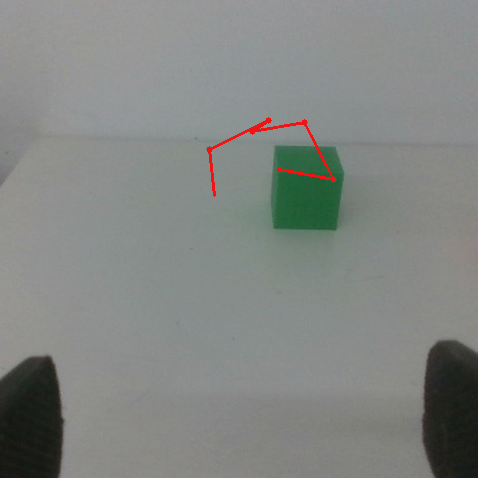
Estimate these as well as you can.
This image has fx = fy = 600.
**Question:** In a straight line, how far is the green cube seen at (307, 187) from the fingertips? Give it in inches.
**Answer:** About 14.4 in straight-line.

